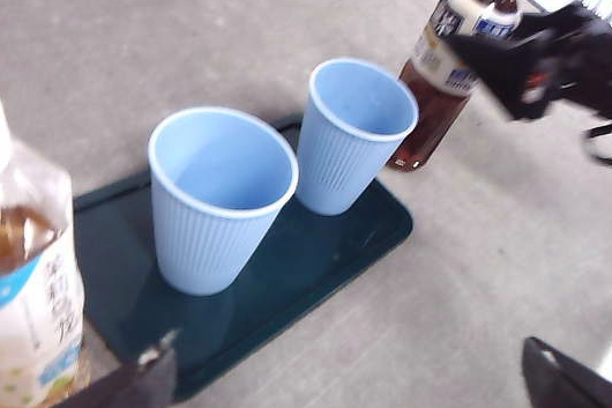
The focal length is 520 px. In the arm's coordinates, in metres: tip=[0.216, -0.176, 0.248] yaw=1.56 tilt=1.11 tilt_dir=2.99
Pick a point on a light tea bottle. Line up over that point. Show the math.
Light tea bottle: pixel (17, 299)
Spot straight below the gripper: below the picture
Error right in the picture ≈ -0.097 m
Error up in the picture ≈ 0.041 m
Picture right, in the arm's axes = (cos(yaw), sin(yaw)) = (cos(1.56), sin(1.56)) = (0.011, 1.000)
Picture up, in the arm's axes = (-sin(yaw), cos(yaw)) = (-1.000, 0.011)
Move = error right × picture right + error up × picture up = -0.097 × (0.011, 1.000) + 0.041 × (-1.000, 0.011) = (-0.042, -0.097) m
New position = tip + move = (0.216, -0.176) + (-0.042, -0.097) = (0.174, -0.273) m
Length of the move = √((-0.042)² + (-0.097)²) = 0.106 m
Already lined up (within 0.02 m)? 0.106 ≥ 0.02, so no
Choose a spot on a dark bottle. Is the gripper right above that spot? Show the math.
Dark bottle: pixel (433, 90)
Spot straight below the gripper: below the picture
Error right in the picture ≈ 0.107 m
Error up in the picture ≈ 0.326 m
Picture right, in the arm's axes = (cos(yaw), sin(yaw)) = (cos(1.56), sin(1.56)) = (0.011, 1.000)
Picture up, in the arm's axes = (-sin(yaw), cos(yaw)) = (-1.000, 0.011)
Move = error right × picture right + error up × picture up = 0.107 × (0.011, 1.000) + 0.326 × (-1.000, 0.011) = (-0.325, 0.111) m
New position = tip + move = (0.216, -0.176) + (-0.325, 0.111) = (-0.109, -0.065) m
Length of the move = √((-0.325)² + 0.111²) = 0.343 m
Lined up (within 0.02 m)? 0.343 ≥ 0.02, so no
